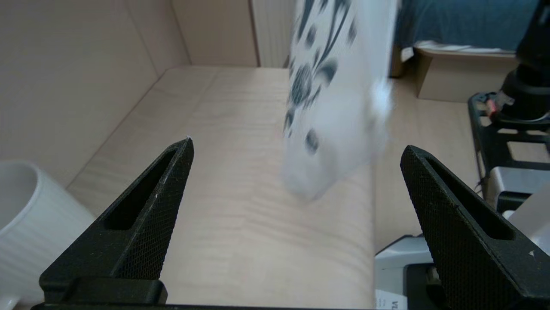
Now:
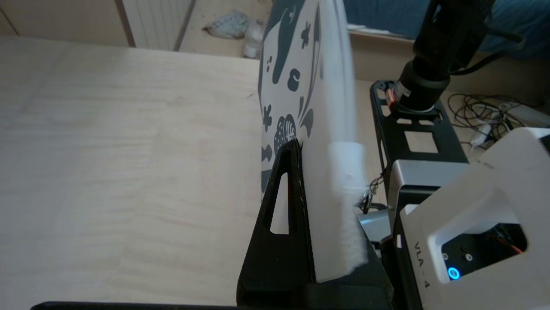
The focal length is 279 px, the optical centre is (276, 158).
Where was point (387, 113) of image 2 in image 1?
[487, 123]
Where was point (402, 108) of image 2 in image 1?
[505, 117]
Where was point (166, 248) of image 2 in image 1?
[282, 193]
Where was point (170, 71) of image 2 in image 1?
[286, 81]
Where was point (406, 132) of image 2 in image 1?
[510, 143]
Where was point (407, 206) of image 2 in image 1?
[506, 212]
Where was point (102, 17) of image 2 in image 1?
[243, 47]
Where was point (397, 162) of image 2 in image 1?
[496, 168]
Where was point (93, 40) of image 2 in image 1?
[234, 64]
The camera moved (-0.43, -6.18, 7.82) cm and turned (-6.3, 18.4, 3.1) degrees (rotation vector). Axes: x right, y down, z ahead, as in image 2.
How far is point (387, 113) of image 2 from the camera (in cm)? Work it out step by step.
Match in image 1: (487, 123)
Lens distortion: small
Without the rotation = (487, 123) rotated by (6.3, -18.4, -3.1) degrees = (370, 92)
Parallax in y = 92 - 113 = -21 px
Pixels from centre = 92 - 158 = -66 px
Depth = (focal length · move down - pixels from centre · move ahead) / parallax = (279 · (-6.18) - (-66) · 7.82) / (-21) = (-1724.22 - (-516.12)) / (-21) = -1208.1 / (-21) = 57.5 cm
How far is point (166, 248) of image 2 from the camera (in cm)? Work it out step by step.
Match in image 1: (282, 193)
Lens distortion: small
Without the rotation = (282, 193) rotated by (6.3, -18.4, -3.1) degrees = (191, 165)
Parallax in y = 165 - 248 = -83 px
Pixels from centre = 165 - 158 = 7 px
Depth = (focal length · move down - pixels from centre · move ahead) / parallax = (279 · (-6.18) - 7 · 7.82) / (-83) = (-1724.22 - 54.74) / (-83) = -1778.96 / (-83) = 21.4 cm
